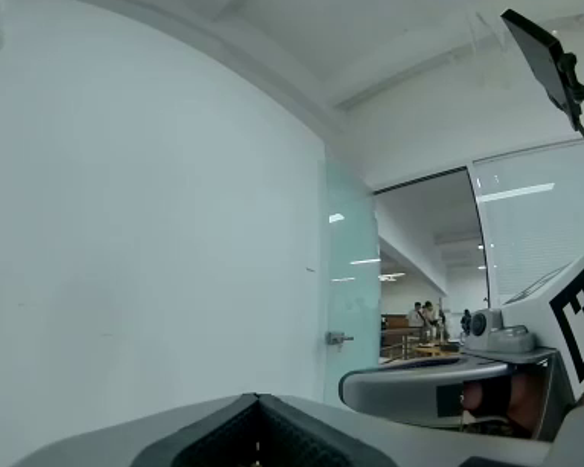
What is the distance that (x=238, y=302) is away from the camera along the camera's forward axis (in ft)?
3.18

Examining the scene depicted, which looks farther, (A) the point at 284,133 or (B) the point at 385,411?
(A) the point at 284,133

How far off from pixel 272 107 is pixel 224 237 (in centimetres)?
102.3

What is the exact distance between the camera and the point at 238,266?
1.02m

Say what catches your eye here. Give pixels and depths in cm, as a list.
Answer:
- white wall [75, 232]: 55.5 cm

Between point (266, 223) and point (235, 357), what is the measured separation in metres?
0.69

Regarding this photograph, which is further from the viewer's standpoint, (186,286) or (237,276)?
(237,276)

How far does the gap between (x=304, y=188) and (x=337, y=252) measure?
498 millimetres

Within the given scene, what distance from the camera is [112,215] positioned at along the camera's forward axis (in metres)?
0.66

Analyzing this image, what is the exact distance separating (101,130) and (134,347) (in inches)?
32.27

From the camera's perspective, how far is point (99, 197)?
64.0 cm

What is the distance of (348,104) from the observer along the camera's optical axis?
2.72 meters

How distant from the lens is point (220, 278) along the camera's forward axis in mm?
930

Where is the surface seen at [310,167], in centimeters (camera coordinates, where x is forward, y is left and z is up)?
(166.1, -13.3, 47.1)

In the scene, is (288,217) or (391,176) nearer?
(288,217)

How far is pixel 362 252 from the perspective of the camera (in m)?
1.90

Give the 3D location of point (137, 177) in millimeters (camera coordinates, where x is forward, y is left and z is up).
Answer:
(762, 567, 234)

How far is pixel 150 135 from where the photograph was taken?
836 mm
